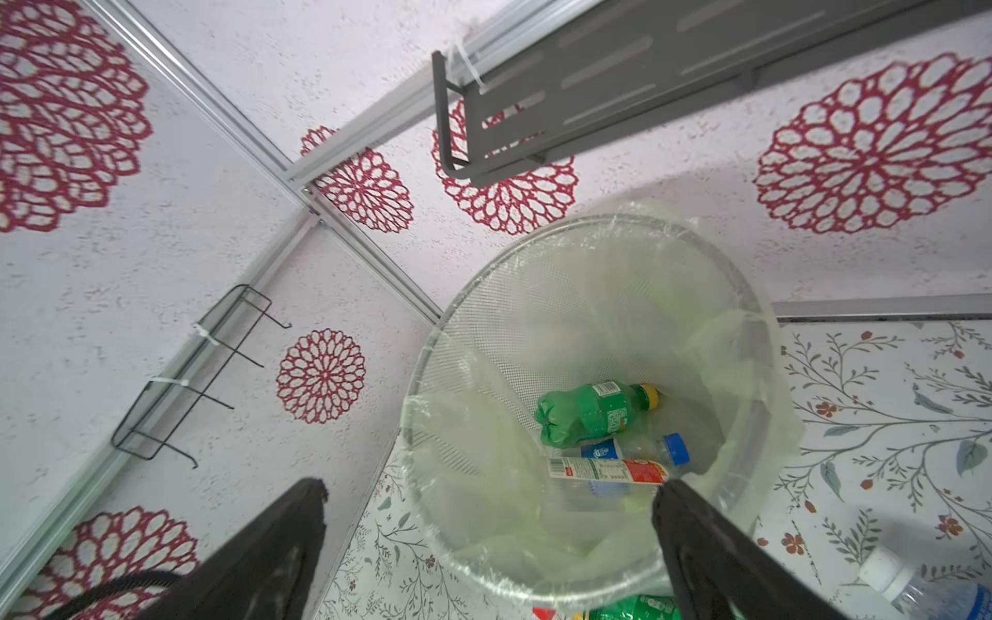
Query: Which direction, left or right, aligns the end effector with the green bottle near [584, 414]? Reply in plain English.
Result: Right, as far as I can tell.
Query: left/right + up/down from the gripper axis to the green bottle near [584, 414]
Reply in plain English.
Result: Go 11.1 centimetres to the right and 21.8 centimetres down.
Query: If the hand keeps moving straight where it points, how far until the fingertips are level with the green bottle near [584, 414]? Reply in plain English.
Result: 26.6 centimetres along the approach axis.
